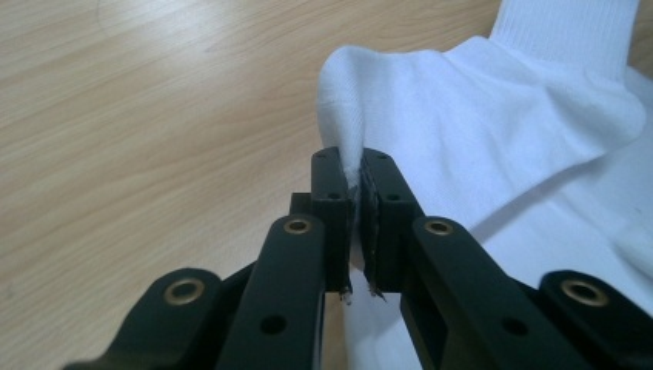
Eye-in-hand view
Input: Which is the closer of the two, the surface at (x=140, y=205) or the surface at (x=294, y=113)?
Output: Of the surface at (x=140, y=205) and the surface at (x=294, y=113), the shallower in depth is the surface at (x=140, y=205).
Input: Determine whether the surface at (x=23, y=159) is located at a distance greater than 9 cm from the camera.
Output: Yes.
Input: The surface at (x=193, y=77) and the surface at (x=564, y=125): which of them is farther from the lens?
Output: Ranking the surface at (x=193, y=77) and the surface at (x=564, y=125) by depth, the farther comes out as the surface at (x=193, y=77).
